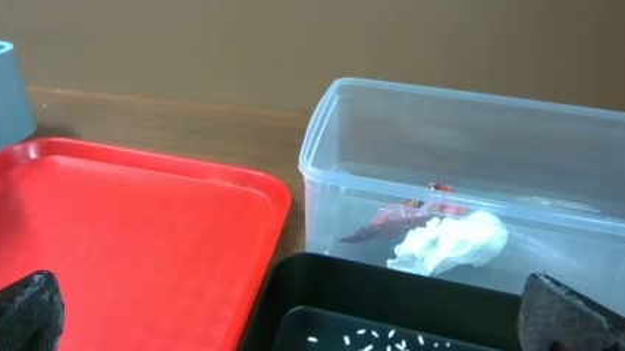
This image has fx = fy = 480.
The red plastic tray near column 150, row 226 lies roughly 33.1 cm from the fingertips.
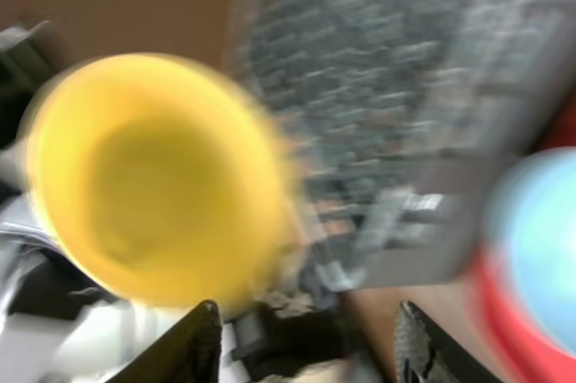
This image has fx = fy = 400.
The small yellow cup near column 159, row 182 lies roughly 7.1 cm from the fingertips.
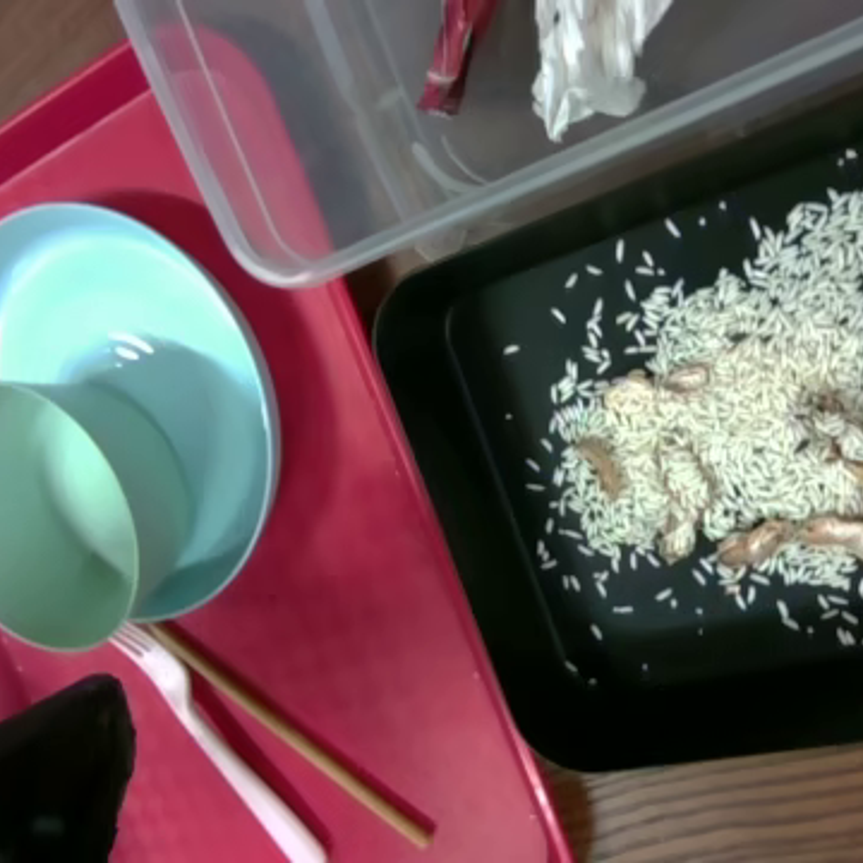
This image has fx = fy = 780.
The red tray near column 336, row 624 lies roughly 26.4 cm from the fingertips.
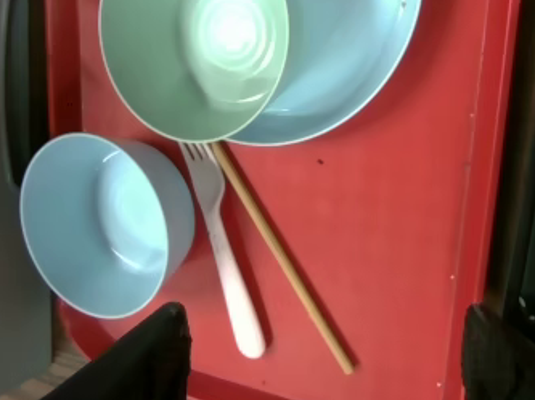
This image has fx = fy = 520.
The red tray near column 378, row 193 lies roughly 20.6 cm from the fingertips.
